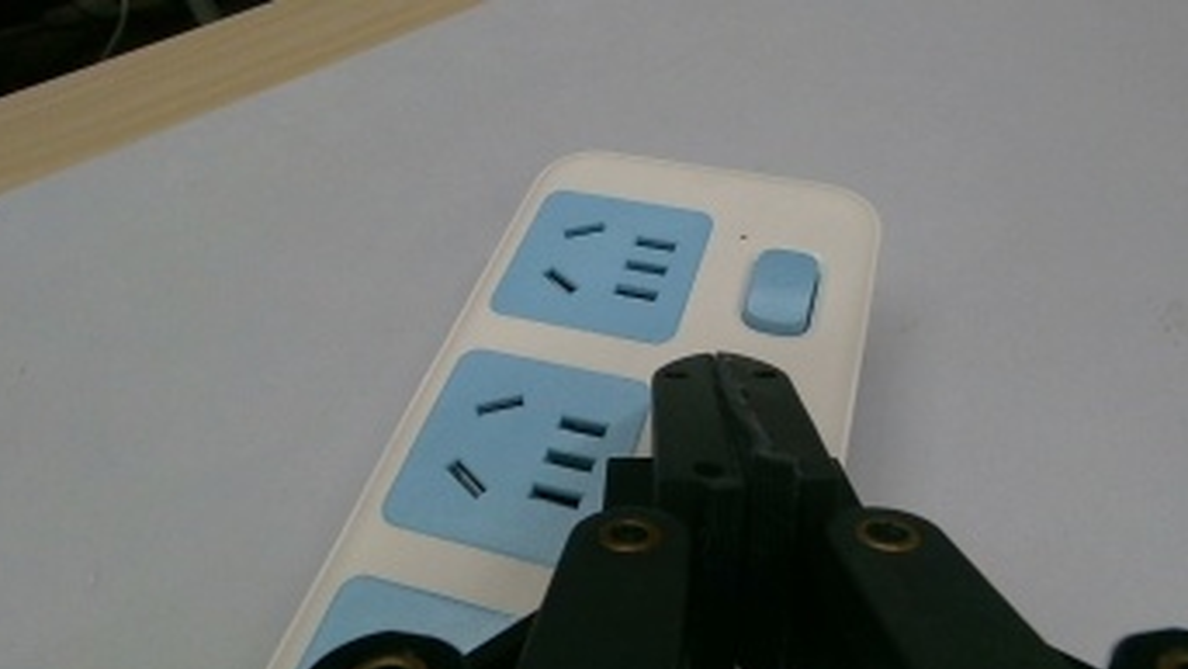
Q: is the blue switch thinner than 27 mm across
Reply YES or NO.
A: YES
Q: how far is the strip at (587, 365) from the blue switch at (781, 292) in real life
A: 36 mm
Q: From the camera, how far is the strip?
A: 125 mm
